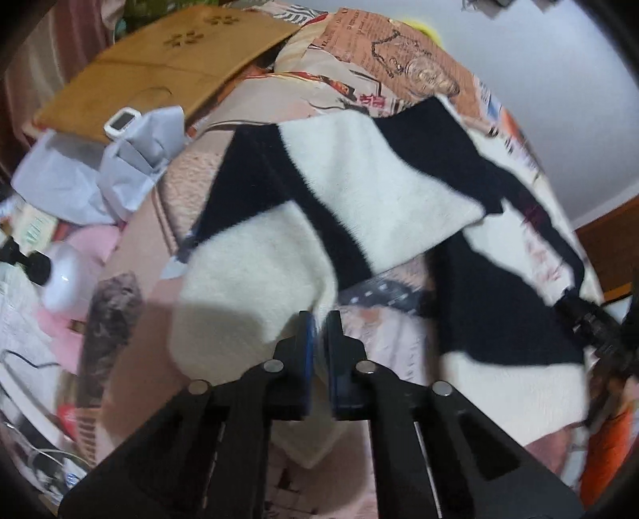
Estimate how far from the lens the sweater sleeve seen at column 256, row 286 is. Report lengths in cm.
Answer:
That's 11.7 centimetres.
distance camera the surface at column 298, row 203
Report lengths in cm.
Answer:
Depth: 13.3 centimetres.
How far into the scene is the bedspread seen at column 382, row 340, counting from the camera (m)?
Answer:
That's 0.132 metres.
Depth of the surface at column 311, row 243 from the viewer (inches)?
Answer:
5.0 inches, roughly.
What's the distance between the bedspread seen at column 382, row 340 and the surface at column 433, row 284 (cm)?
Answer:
~5.8 centimetres
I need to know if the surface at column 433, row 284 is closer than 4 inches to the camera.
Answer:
nope
